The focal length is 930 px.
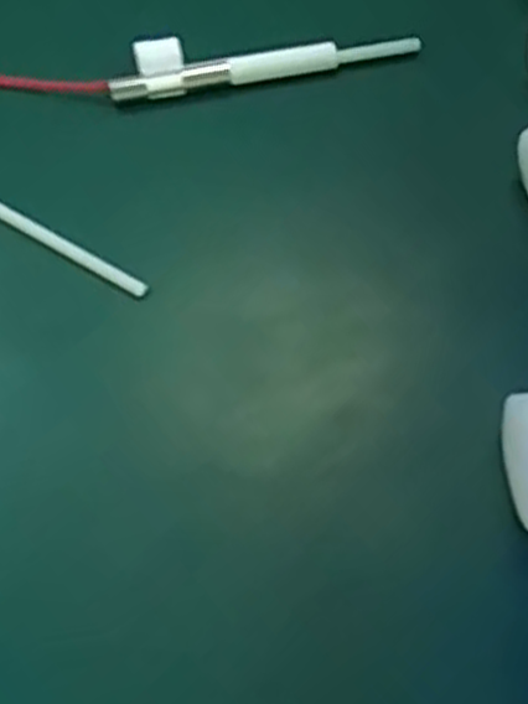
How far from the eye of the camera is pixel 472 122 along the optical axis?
19.4 cm

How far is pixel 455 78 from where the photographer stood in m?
0.19

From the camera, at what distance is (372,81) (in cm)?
18.8

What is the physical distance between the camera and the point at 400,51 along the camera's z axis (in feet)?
0.60

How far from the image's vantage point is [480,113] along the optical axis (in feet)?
0.63

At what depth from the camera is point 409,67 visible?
18.7 centimetres

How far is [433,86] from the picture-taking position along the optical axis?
19.0cm
